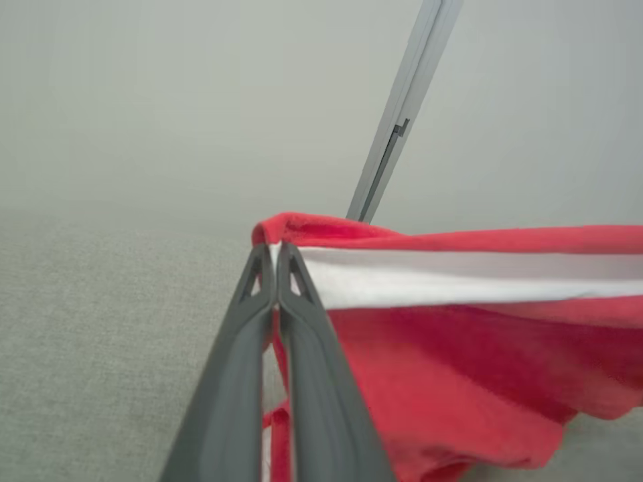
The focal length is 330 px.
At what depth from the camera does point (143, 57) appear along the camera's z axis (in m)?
0.489

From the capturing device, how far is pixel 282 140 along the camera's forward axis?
23.60 inches

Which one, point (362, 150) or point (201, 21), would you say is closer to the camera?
point (201, 21)

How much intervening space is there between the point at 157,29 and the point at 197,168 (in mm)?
233

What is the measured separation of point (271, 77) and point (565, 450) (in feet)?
1.895

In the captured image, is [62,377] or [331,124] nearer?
[62,377]

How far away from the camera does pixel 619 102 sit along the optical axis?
67.2cm

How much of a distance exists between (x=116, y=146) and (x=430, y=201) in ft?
2.078

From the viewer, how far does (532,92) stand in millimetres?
640

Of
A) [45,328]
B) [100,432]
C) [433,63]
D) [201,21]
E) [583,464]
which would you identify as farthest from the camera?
[433,63]

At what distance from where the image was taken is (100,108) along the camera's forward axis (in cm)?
51.3

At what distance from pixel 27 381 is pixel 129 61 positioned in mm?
511

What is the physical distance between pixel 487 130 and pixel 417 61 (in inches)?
7.96

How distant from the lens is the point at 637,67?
641mm

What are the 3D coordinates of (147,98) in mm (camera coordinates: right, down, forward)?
(-296, -244, 519)

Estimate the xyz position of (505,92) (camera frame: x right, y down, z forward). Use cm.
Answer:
(34.0, -27.7, 63.2)

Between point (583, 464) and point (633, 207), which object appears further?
point (633, 207)

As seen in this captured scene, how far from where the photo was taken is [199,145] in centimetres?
57.5

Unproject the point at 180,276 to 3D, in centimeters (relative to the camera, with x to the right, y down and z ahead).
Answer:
(-12.9, 3.2, 29.0)

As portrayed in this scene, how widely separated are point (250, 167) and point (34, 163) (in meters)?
0.404

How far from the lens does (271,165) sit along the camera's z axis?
61.9cm

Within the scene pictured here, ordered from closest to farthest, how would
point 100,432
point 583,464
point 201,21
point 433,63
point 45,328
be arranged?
point 100,432 → point 45,328 → point 583,464 → point 201,21 → point 433,63

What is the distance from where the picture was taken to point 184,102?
534mm
